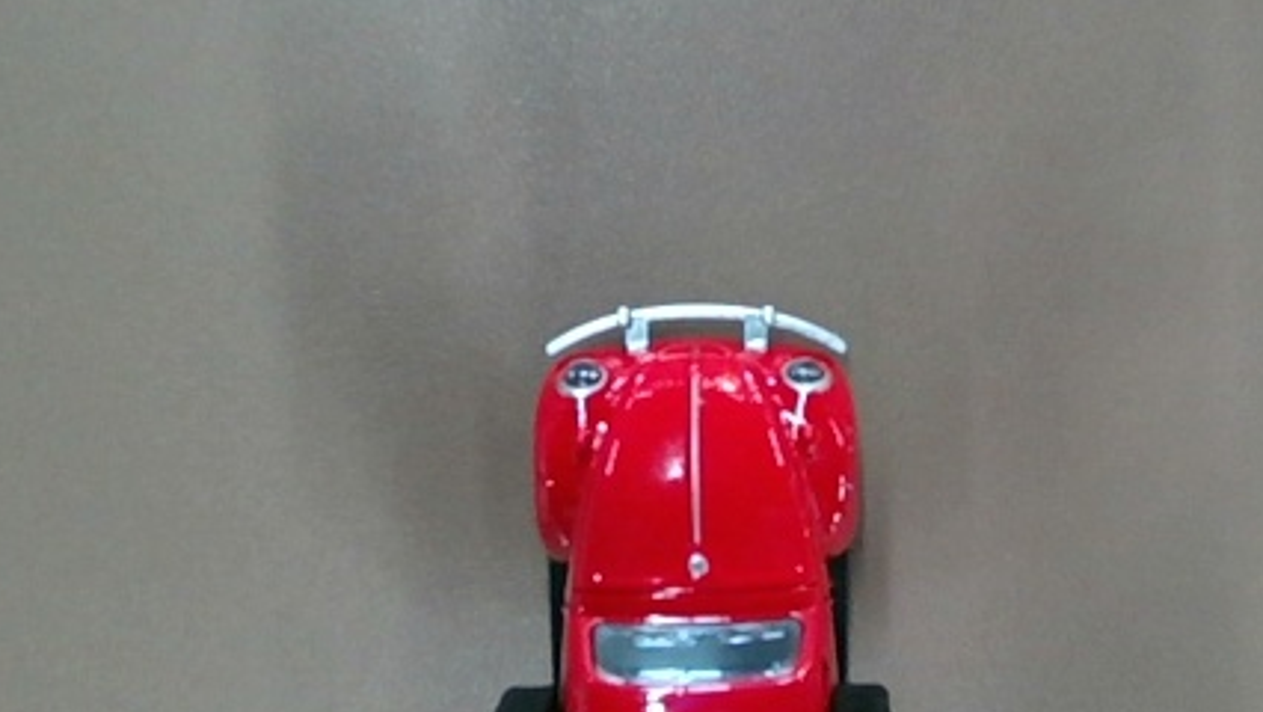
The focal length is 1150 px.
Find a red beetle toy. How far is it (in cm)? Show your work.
Location: (695, 452)
Edges: (555, 660), (843, 660)
Size in the image = 843 - 555 = 288 px
Physical size ≈ 3.7 cm
Depth = focal length × physical size / size in the image = 1150 × 3.7 / 288 = 14.8 cm
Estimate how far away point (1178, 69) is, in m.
0.180
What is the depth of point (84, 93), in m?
0.168
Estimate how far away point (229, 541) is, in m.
0.173
